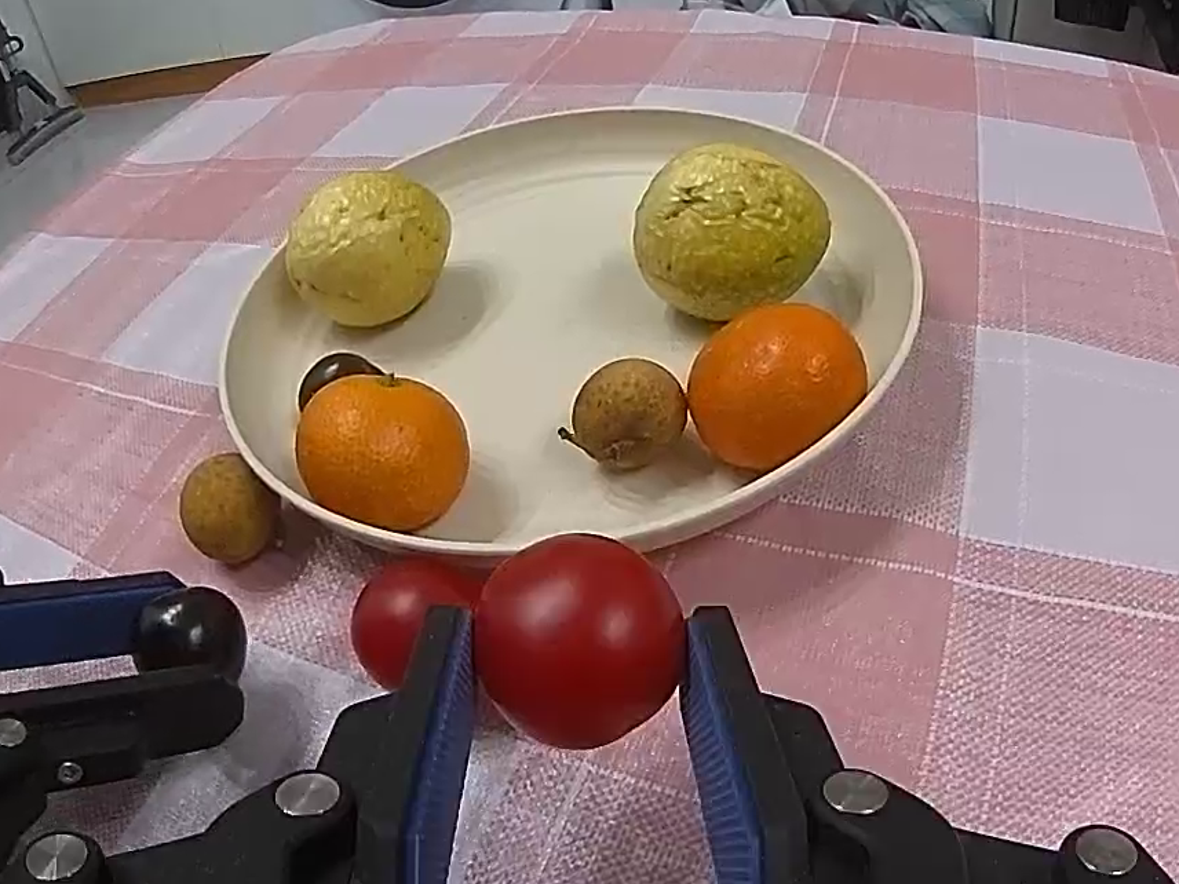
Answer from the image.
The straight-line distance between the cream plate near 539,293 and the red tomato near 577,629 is 164 millimeters.
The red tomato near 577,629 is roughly 30 millimeters across.
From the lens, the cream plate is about 260 millimeters away.
